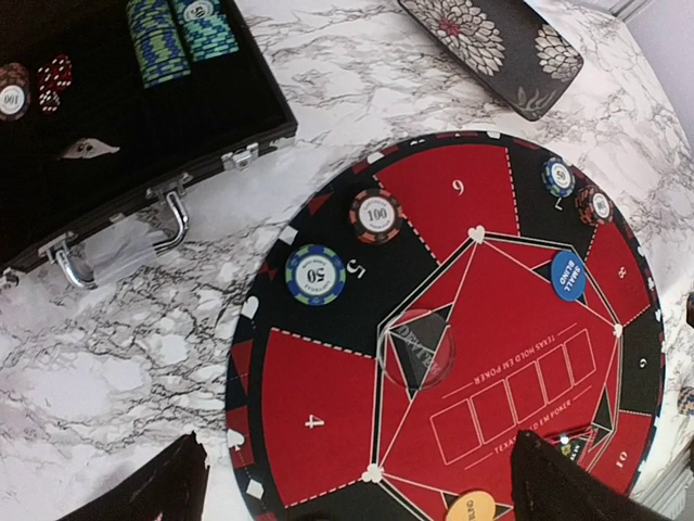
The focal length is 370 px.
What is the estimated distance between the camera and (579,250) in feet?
1.053

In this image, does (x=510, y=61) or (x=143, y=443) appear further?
(x=510, y=61)

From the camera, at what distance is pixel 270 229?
0.262 meters

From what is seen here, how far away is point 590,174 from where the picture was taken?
1.142ft

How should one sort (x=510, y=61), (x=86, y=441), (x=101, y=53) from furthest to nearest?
(x=510, y=61), (x=101, y=53), (x=86, y=441)

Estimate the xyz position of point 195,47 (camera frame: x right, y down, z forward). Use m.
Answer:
(-0.126, -0.176, 0.238)

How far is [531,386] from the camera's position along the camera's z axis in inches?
11.21

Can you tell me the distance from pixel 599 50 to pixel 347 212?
0.507 meters

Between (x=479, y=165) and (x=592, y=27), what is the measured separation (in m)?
0.429

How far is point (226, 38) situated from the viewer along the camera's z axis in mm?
245

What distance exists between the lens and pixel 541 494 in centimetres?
7.4

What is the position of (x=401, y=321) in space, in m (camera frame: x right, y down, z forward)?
(0.035, 0.039, 0.265)

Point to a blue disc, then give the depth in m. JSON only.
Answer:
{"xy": [567, 274], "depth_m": 0.307}

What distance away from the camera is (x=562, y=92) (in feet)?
1.080

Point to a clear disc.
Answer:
(416,347)

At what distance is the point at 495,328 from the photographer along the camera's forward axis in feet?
0.935

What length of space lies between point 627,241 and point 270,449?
16.59 inches

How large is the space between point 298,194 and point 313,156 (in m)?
0.035

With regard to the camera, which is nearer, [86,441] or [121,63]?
[86,441]
